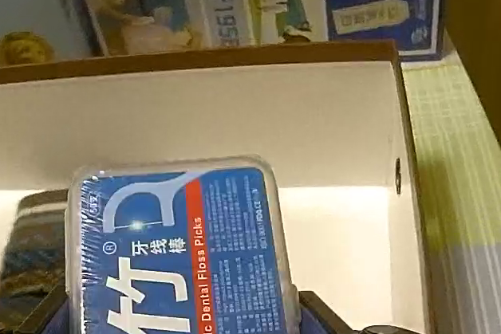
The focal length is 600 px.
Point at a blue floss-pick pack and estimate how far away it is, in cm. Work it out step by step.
Position in the image: (187, 310)
Endpoints: (72, 320), (297, 308)
Apparent size = √((297 - 72)² + (320 - 308)²) = 225 px
True size ≈ 4.8 cm
Depth = focal length · true size / apparent size = 600 · 4.8 / 225 = 12.8 cm
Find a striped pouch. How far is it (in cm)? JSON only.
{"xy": [31, 262], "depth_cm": 36.4}
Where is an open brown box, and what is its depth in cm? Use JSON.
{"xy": [402, 119], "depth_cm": 27.2}
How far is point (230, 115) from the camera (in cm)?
35.1
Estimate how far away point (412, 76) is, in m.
0.448
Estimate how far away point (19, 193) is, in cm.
43.9
